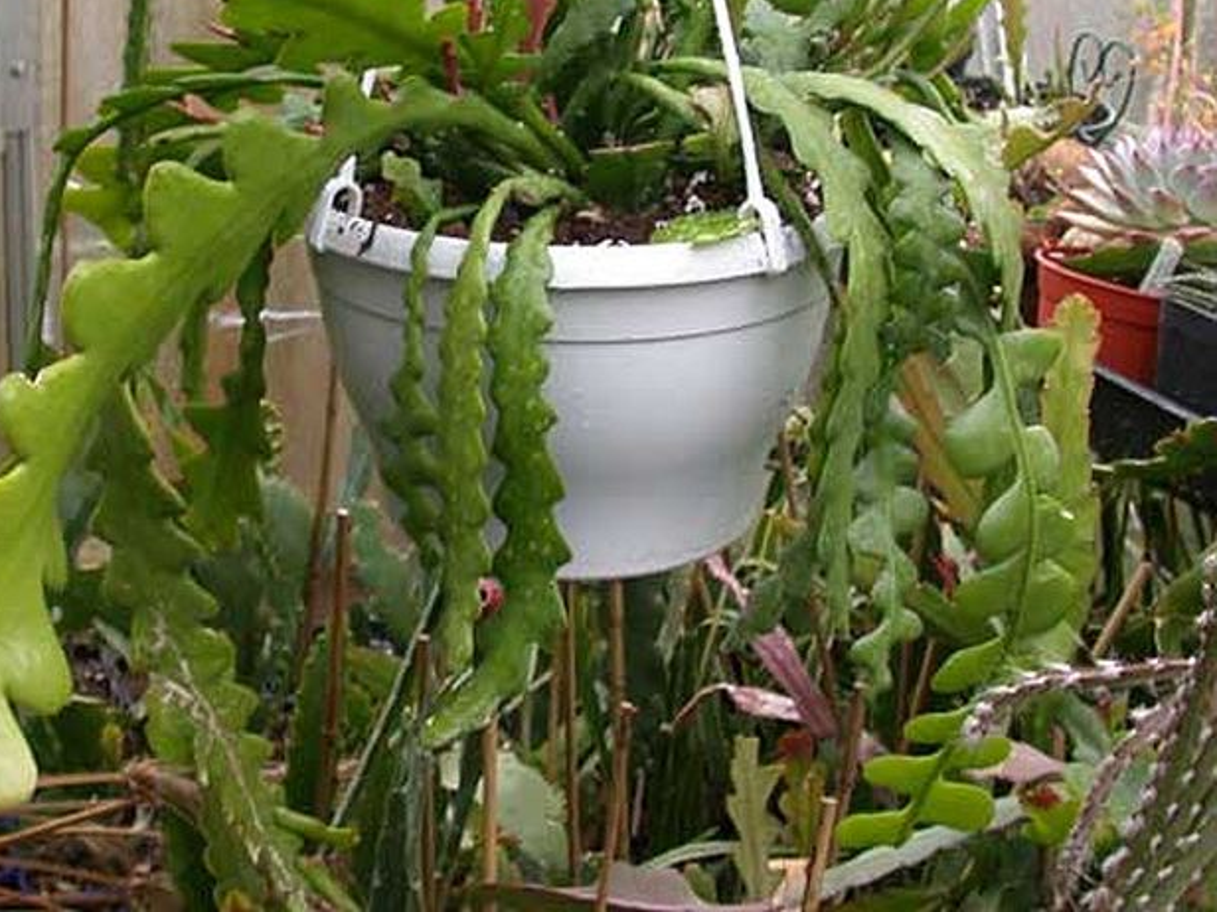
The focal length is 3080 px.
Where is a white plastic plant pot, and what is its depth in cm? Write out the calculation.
Position in the image: (615, 378)
Opposite edges: (319, 283), (777, 429)
Size in pixels = sqrt((777 - 319)^2 + (429 - 283)^2) = 481 px
Physical size: about 18.4 cm
Distance = focal length * physical size / size in pixels = 3080 * 18.4 / 481 = 117.8 cm
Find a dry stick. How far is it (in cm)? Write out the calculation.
Position in the image: (332, 670)
Opposite edges: (324, 816), (344, 508)
Size in pixels = sqrt((344 - 324)^2 + (816 - 508)^2) = 309 px
Physical size: about 13.5 cm
Distance = focal length * physical size / size in pixels = 3080 * 13.5 / 309 = 134.6 cm
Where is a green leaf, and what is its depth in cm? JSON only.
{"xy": [54, 427], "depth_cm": 105.8}
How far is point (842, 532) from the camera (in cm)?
115.7
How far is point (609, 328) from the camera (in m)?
1.15
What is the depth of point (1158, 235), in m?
2.02
